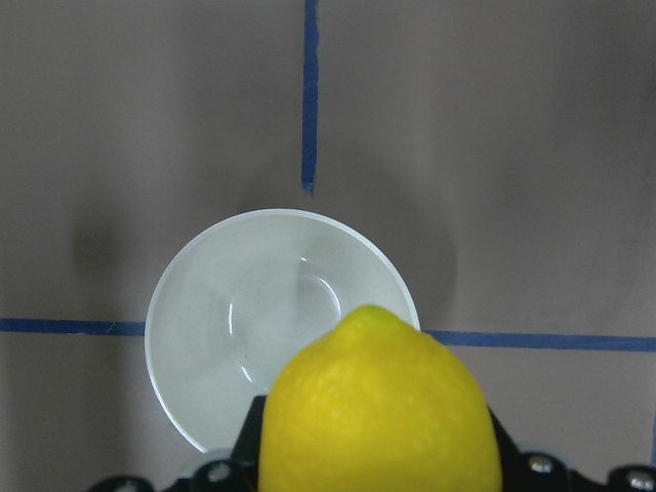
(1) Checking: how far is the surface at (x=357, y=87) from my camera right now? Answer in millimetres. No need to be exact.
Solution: around 310 millimetres
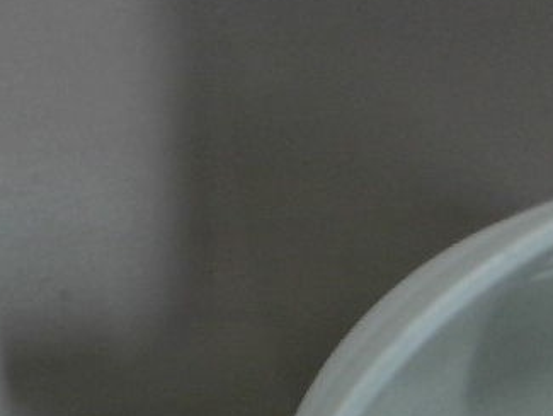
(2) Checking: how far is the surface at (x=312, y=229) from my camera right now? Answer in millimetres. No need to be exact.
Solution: around 179 millimetres
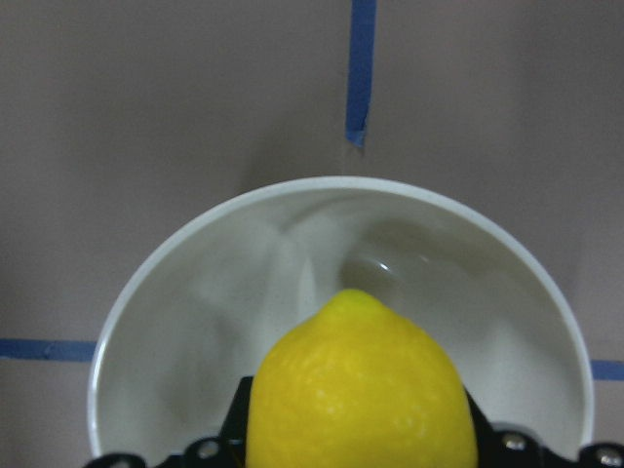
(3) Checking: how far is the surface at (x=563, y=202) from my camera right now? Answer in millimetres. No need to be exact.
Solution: around 190 millimetres
